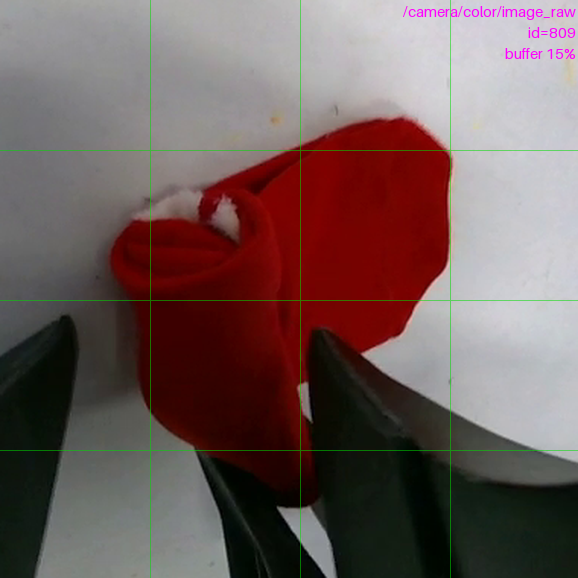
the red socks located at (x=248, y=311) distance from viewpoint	14 cm
